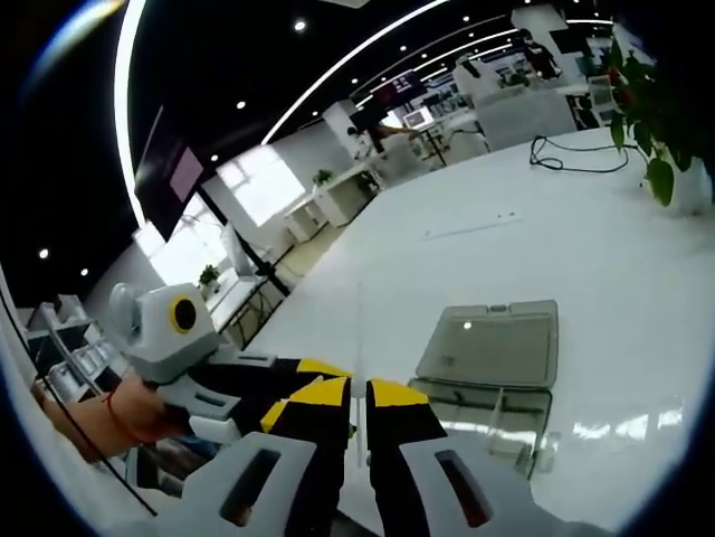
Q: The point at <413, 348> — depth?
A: 34.2 centimeters
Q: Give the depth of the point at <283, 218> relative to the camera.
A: 515.4 centimeters
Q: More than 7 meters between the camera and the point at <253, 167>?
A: no
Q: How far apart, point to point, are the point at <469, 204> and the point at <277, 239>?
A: 496.6 centimeters
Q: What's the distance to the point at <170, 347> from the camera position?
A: 11.9 centimeters
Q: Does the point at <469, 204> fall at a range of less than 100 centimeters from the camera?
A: yes
